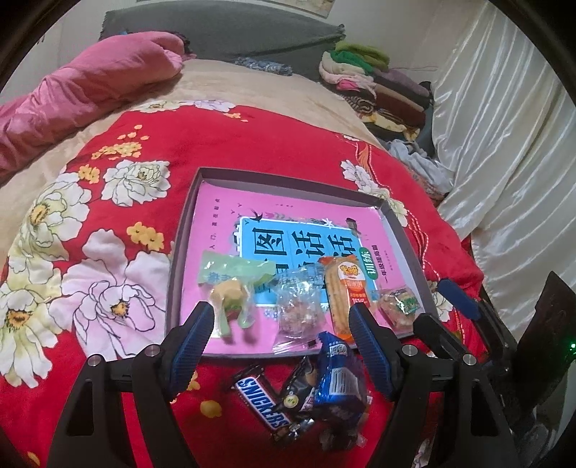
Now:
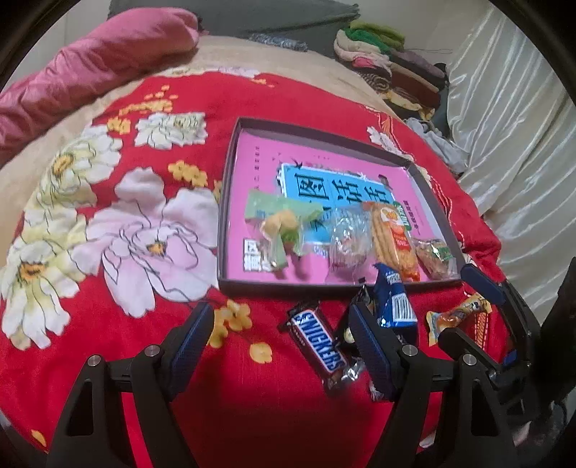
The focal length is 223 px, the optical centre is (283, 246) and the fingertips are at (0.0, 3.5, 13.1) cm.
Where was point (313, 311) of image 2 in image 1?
[256, 378]
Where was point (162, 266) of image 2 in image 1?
[122, 330]
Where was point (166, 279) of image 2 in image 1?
[125, 343]
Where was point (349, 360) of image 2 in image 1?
[293, 419]
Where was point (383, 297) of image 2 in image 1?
[324, 368]
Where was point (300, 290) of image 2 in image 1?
[243, 359]
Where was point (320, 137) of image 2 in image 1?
[284, 183]
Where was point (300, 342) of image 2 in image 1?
[244, 403]
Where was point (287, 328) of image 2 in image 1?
[232, 390]
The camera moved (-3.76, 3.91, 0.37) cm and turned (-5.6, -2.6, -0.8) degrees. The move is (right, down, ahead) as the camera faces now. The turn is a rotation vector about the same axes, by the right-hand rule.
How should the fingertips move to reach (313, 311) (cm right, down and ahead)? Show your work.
Same point in image 1: (256, 378)
Lens distortion: too large to triangulate
Depth by eye ≈ 15.7 cm
Right of the camera ≈ 2.2 cm
Down from the camera ≈ 4.7 cm
From the fingertips = (right, down, depth) - fingertips = (2.2, 4.7, 15.7) - (0.0, 3.5, 13.1) = (2.2, 1.2, 2.6) cm
Between the fingers? no
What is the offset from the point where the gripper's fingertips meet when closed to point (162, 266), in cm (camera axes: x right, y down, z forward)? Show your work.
Same point in image 1: (122, 330)
Lens distortion: too large to triangulate
Depth by eye ≈ 14.5 cm
Right of the camera ≈ -8.9 cm
Down from the camera ≈ 1.4 cm
From the fingertips = (right, down, depth) - fingertips = (-8.9, 1.4, 14.5) - (0.0, 3.5, 13.1) = (-8.9, -2.1, 1.4) cm
Between the fingers? no
